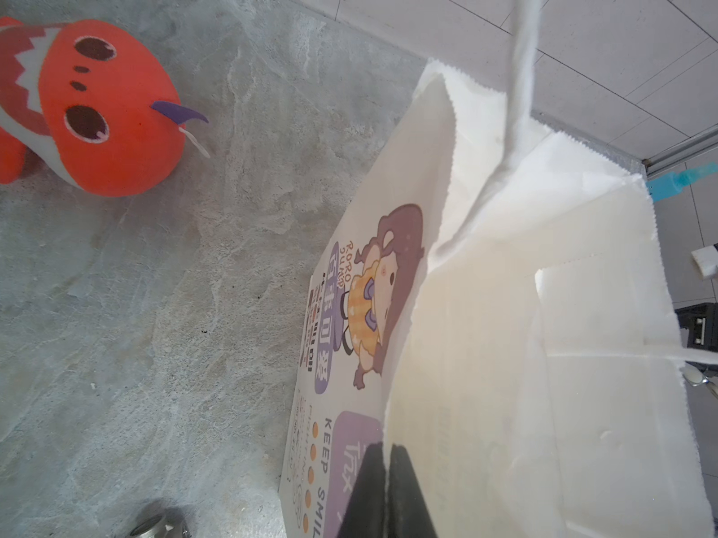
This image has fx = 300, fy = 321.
Sideways move to line up with the red plush fish, please. Give it in cm. Format: JSON Use signs: + is right.
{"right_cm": -21.2}
Along the tool's pointing axis, how far past the tip is the red plush fish (cm)? Format: JSON
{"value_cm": 18.3}
